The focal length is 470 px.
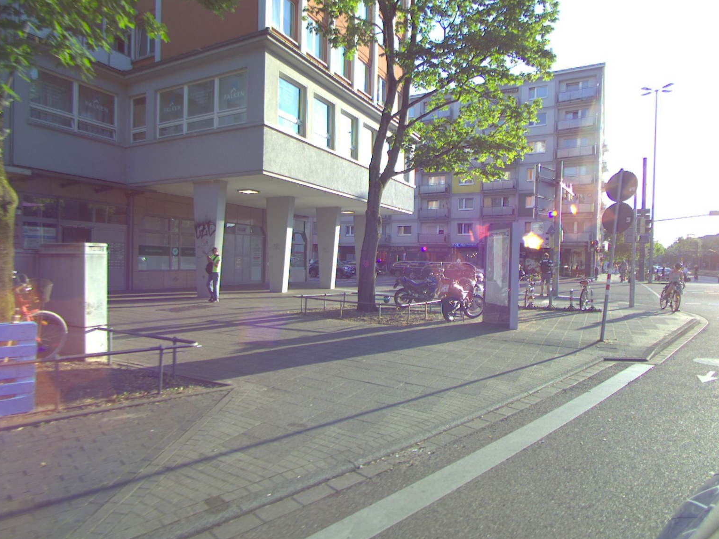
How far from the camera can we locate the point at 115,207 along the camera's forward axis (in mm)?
18407

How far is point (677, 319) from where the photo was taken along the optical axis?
39.9 feet

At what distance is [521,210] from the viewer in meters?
52.0

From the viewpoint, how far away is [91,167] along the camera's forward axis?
53.5 ft

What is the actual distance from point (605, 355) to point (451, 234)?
48.4m

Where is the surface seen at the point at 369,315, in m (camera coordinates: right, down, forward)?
(0.24, 1.14, 12.13)

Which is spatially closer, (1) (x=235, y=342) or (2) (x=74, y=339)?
(2) (x=74, y=339)

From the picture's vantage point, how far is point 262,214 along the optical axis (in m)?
24.8

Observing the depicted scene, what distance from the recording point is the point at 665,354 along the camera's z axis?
8.28 meters

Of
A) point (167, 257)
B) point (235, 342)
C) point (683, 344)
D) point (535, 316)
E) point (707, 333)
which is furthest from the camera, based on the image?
point (167, 257)

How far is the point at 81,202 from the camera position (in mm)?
17252

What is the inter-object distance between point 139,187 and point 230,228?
766 cm

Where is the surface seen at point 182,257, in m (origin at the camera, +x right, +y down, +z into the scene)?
(-7.89, -0.50, 20.28)

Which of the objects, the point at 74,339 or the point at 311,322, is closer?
the point at 74,339

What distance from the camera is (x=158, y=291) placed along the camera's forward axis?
16.9 metres

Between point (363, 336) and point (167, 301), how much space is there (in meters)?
8.20

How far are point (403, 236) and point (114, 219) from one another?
42094mm

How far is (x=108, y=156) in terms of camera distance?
16.9 m

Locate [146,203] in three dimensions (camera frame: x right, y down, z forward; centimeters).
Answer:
(-866, -259, 1844)

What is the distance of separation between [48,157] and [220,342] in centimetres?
1162

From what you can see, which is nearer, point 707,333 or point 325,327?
point 325,327

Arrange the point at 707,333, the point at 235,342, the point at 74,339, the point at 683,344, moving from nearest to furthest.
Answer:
the point at 74,339 → the point at 235,342 → the point at 683,344 → the point at 707,333

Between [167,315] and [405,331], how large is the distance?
5.96m
